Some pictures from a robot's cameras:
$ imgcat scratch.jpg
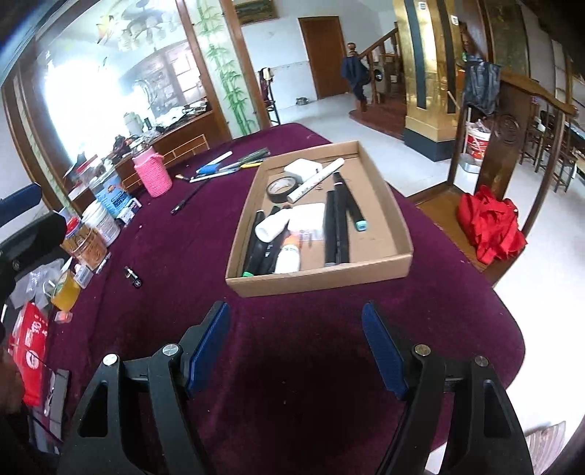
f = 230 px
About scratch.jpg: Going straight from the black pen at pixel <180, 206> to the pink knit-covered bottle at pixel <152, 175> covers 17 cm.
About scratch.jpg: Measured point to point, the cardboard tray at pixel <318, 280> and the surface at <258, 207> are 20 cm apart.
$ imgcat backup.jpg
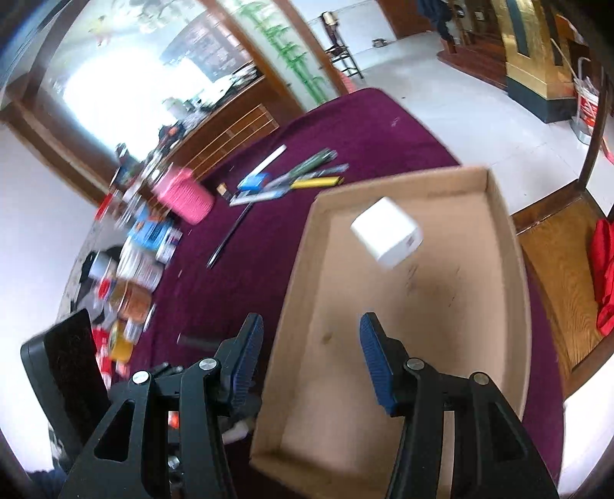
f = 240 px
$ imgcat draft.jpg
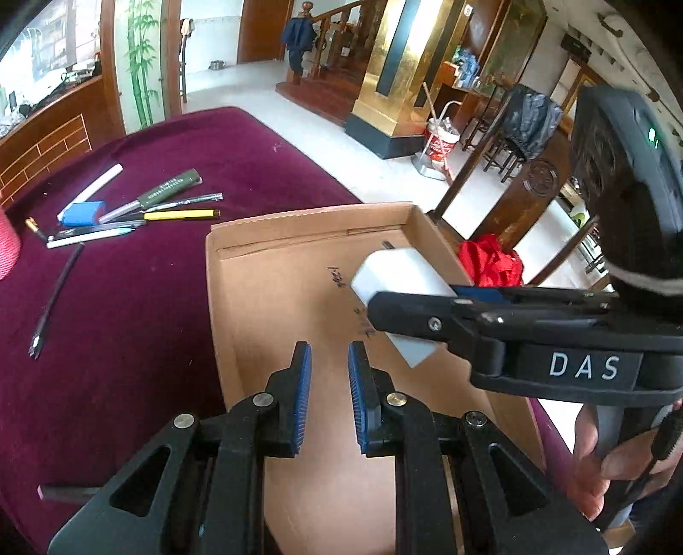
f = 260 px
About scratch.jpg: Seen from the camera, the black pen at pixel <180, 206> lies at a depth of 46 cm.
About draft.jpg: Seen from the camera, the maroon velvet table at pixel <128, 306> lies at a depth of 18 cm.
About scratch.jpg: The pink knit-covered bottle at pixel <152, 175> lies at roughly 51 cm from the camera.
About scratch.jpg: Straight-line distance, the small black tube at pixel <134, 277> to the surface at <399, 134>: 259 cm.
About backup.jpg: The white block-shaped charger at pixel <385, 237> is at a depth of 21 cm.
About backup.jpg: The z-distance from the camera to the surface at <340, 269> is 25 cm.
